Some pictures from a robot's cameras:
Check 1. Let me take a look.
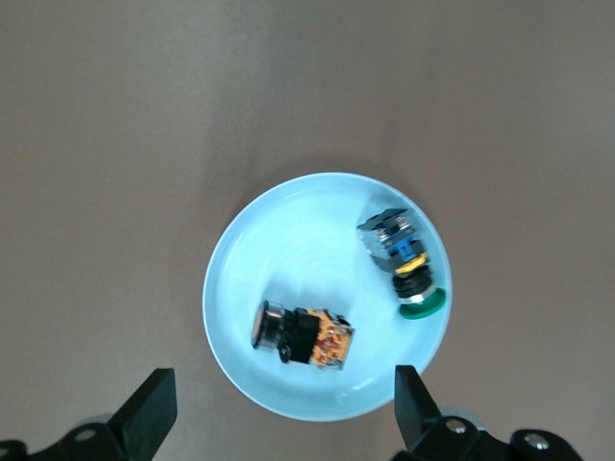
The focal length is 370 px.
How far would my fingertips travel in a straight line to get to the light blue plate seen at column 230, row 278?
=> Approximately 4.7 in.
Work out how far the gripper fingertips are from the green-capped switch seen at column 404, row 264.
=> Approximately 5.1 in.
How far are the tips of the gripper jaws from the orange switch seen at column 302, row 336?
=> Approximately 3.7 in.
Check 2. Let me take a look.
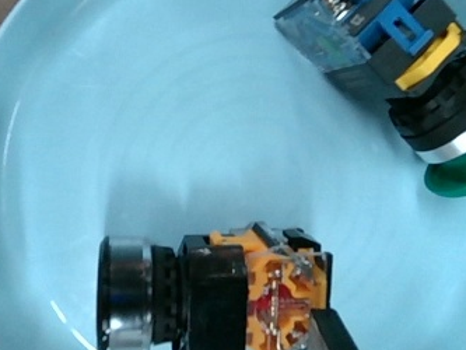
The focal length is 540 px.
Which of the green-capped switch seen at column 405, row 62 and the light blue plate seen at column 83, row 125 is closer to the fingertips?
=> The light blue plate.
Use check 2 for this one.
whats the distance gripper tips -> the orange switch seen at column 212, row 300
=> Approximately 1.0 in.
